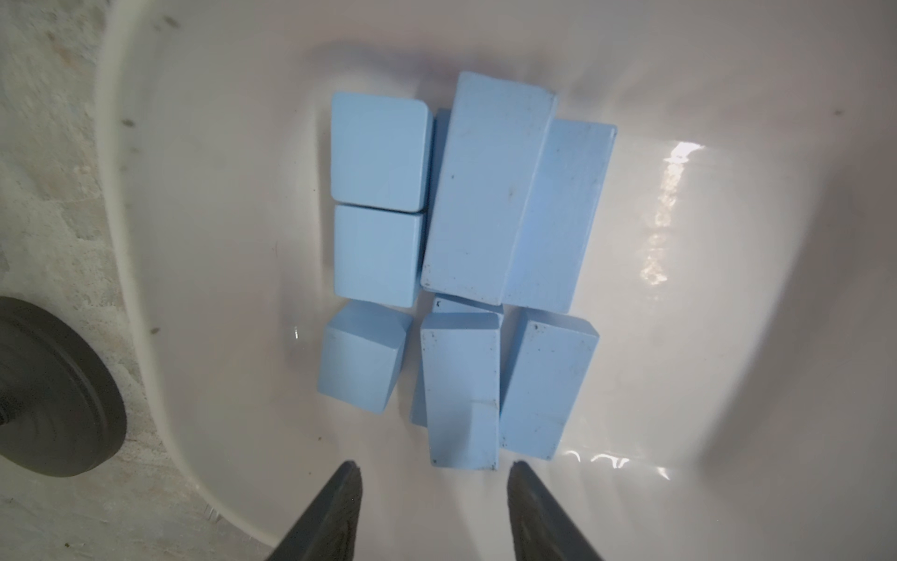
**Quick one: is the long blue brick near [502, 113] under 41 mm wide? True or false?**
true

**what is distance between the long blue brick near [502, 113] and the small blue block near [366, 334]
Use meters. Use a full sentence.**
The direct distance between the long blue brick near [502, 113] and the small blue block near [366, 334] works out to 0.082 m.

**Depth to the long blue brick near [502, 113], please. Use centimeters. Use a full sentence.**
Seen from the camera, the long blue brick near [502, 113] lies at a depth of 9.0 cm.

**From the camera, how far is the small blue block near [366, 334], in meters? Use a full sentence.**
The distance from the camera to the small blue block near [366, 334] is 0.117 m.

